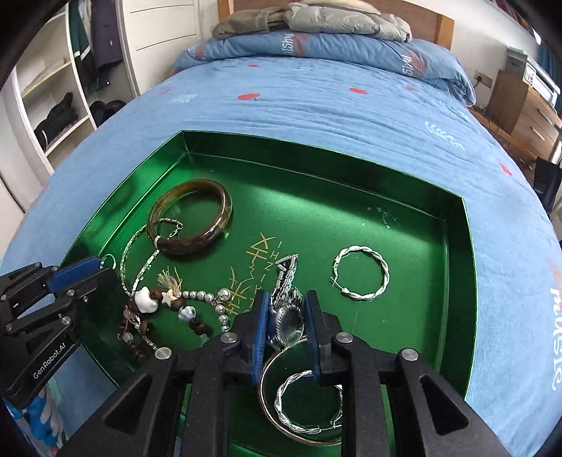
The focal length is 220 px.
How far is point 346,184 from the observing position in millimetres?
183

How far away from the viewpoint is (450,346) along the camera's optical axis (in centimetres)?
9.5

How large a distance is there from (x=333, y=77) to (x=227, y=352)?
0.652 meters

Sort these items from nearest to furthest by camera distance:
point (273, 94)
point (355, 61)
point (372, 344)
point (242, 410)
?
point (242, 410), point (372, 344), point (273, 94), point (355, 61)

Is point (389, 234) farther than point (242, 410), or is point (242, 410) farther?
point (389, 234)

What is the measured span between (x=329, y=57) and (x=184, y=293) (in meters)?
1.024

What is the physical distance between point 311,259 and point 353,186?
0.270ft

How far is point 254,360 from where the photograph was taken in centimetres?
6.6

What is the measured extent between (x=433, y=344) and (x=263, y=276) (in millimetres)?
126

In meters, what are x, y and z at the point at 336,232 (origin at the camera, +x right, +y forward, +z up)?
(0.037, 0.159, 0.006)

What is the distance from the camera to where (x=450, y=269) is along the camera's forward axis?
13.2 centimetres

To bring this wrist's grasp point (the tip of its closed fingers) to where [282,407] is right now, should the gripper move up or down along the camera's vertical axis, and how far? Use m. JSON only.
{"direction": "down", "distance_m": 0.055}

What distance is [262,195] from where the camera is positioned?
181 millimetres

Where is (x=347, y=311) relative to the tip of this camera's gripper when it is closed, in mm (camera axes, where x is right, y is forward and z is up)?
(37, -4, -8)

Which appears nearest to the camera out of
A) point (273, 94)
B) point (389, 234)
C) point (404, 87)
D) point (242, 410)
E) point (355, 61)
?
point (242, 410)

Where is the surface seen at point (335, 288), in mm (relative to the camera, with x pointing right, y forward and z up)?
(32, 134, -31)

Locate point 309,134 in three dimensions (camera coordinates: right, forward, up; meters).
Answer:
(0.030, 0.251, 0.134)

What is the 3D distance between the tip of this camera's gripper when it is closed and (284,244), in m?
0.041

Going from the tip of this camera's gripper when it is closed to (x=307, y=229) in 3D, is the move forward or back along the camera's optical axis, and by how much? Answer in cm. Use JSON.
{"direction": "forward", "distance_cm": 3.2}

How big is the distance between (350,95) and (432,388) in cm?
48.3

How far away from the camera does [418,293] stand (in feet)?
0.424

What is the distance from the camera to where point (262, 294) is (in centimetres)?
10.9

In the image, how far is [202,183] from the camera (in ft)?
0.577

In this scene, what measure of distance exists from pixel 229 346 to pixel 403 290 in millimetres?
119

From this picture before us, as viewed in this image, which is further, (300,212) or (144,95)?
(144,95)

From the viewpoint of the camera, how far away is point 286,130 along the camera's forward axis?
0.256 metres

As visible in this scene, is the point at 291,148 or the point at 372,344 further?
the point at 291,148
